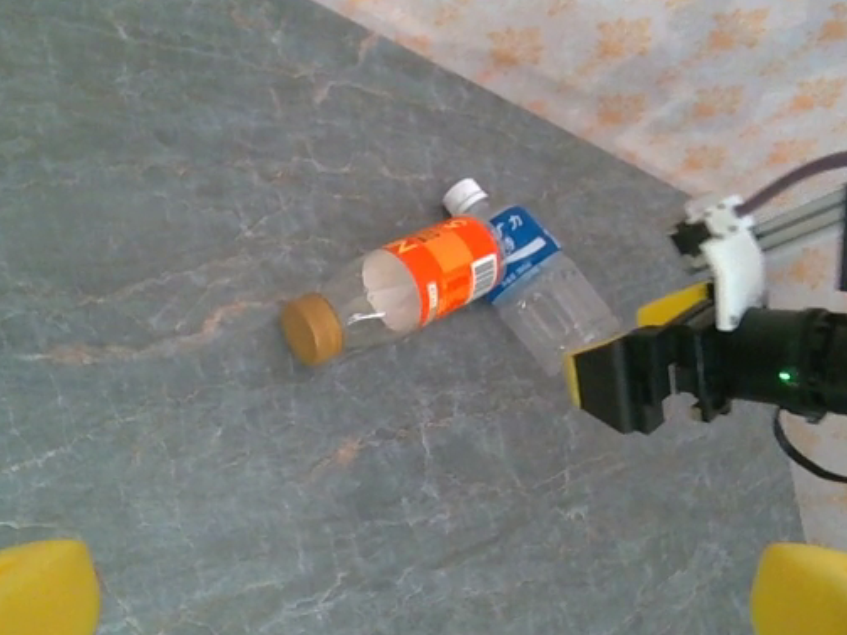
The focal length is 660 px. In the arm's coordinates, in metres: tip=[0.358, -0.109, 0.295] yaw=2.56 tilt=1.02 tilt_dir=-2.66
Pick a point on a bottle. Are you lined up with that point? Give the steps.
Bottle: at (544, 298)
Going straight down, the gripper lands at: (56, 589)
Offset right in the image ≈ 0.272 m
Offset up in the image ≈ 0.194 m
Image right, in the arm's axes = (cos(yaw), sin(yaw)) = (cos(2.56), sin(2.56)) = (-0.836, 0.549)
Image up, in the arm's axes = (-sin(yaw), cos(yaw)) = (-0.549, -0.836)
Move = offset right * image right + offset up * image up = 0.272 * (-0.836, 0.549) + 0.194 * (-0.549, -0.836) = (-0.334, -0.013) m
Goal = tip + move = (0.358, -0.109) + (-0.334, -0.013) = (0.024, -0.122) m
Length of the move = sqrt((-0.334)^2 + (-0.013)^2) = 0.334 m
Lined up (within 0.02 m)? 0.334 >= 0.02, so no
